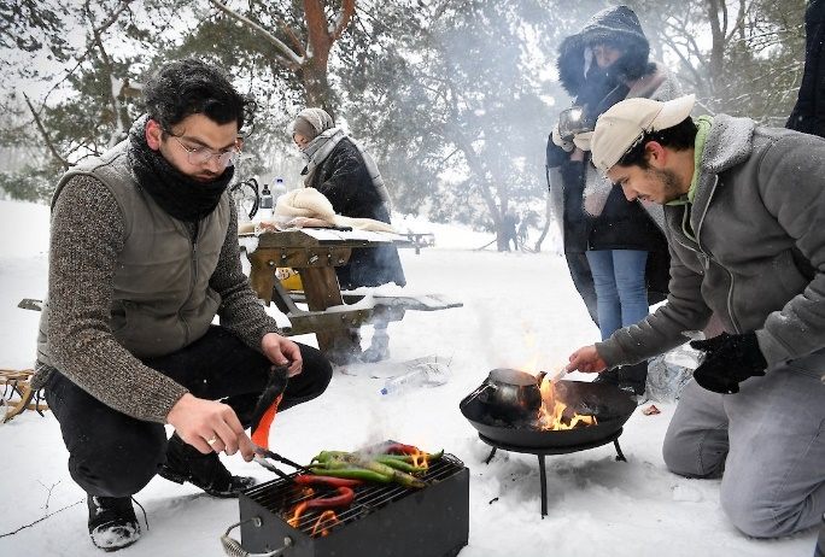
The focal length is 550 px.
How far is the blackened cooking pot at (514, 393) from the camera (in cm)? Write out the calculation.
Endpoints: (480, 397), (541, 397)
True size ≈ 29.1 cm
Size in the image = 541 - 480 = 61 px
Depth = focal length × true size / size in the image = 550 × 29.1 / 61 = 262.4 cm
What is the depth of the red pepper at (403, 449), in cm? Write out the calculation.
Endpoints: (388, 447), (422, 451)
True size ≈ 13.3 cm
Size in the image = √((422 - 388)² + (451 - 447)²) = 34 px
Depth = focal length × true size / size in the image = 550 × 13.3 / 34 = 215.1 cm
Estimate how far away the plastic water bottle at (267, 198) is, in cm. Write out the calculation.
Endpoints: (266, 184), (265, 209)
True size ≈ 24.5 cm
Size in the image = √((266 - 265)² + (209 - 184)²) = 25 px
Depth = focal length × true size / size in the image = 550 × 24.5 / 25 = 539.0 cm
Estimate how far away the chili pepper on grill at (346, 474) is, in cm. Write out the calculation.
Endpoints: (310, 468), (390, 478)
True size ≈ 27.8 cm
Size in the image = √((390 - 310)² + (478 - 468)²) = 81 px
Depth = focal length × true size / size in the image = 550 × 27.8 / 81 = 188.8 cm
